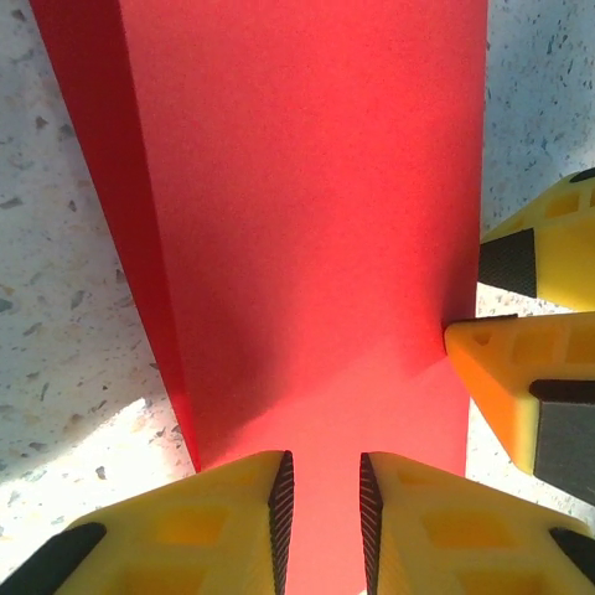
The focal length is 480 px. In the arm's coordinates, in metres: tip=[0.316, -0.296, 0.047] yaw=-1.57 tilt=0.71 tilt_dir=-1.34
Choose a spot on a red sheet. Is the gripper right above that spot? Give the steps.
Red sheet: pixel (283, 149)
Where the gripper would land: (275, 432)
Gap right in the image ~ 0.002 m
Gap up in the image ~ 0.060 m
Image right, in the arm's axes = (cos(yaw), sin(yaw)) = (cos(-1.57), sin(-1.57)) = (0.001, -1.000)
Image up, in the arm's axes = (-sin(yaw), cos(yaw)) = (1.000, 0.001)
Move = gap right * image right + gap up * image up = 0.002 * (0.001, -1.000) + 0.060 * (1.000, 0.001) = (0.060, -0.002) m
Goal = tip + move = (0.316, -0.296) + (0.060, -0.002) = (0.376, -0.298) m
Length of the move = sqrt(0.060**2 + (-0.002)**2) = 0.060 m
Lined up (within 0.02 m)? 0.060 >= 0.02, so no
